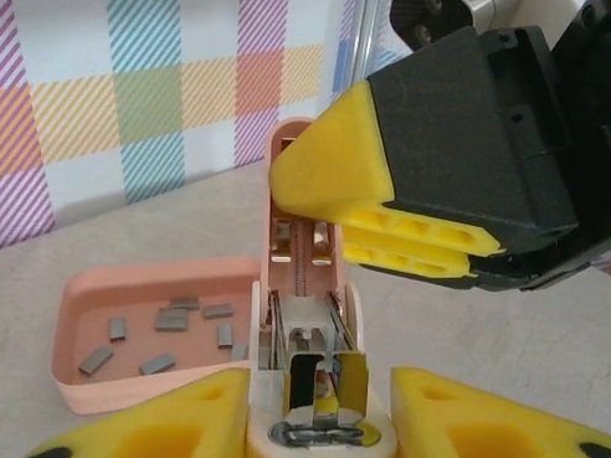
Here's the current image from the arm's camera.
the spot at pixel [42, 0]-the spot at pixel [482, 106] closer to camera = The spot at pixel [482, 106]
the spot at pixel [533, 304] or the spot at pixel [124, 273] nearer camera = The spot at pixel [124, 273]
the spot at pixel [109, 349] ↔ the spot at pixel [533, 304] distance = 44 cm
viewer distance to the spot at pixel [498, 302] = 54 cm
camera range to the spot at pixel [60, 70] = 49 cm
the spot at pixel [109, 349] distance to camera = 42 cm
